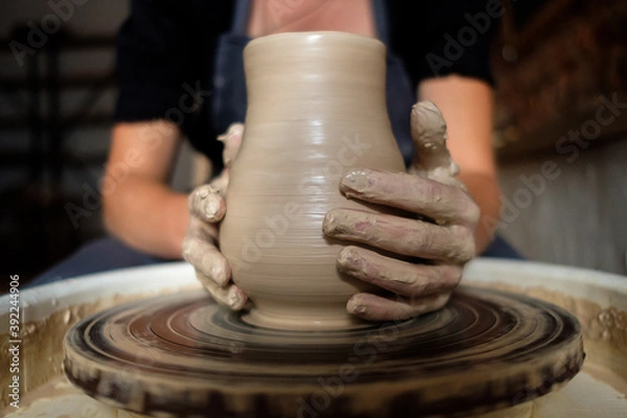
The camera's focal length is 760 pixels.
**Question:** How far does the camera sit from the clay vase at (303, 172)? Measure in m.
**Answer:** That's 0.424 meters.

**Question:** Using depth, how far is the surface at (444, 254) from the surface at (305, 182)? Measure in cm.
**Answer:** Roughly 8.8 centimeters in a straight line.

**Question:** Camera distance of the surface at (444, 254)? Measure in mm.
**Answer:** 427 millimeters or so.

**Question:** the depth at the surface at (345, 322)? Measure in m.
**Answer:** Looks like 0.434 meters.

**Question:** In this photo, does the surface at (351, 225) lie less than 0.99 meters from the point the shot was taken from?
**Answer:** Yes

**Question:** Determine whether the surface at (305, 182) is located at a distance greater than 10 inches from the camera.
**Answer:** Yes

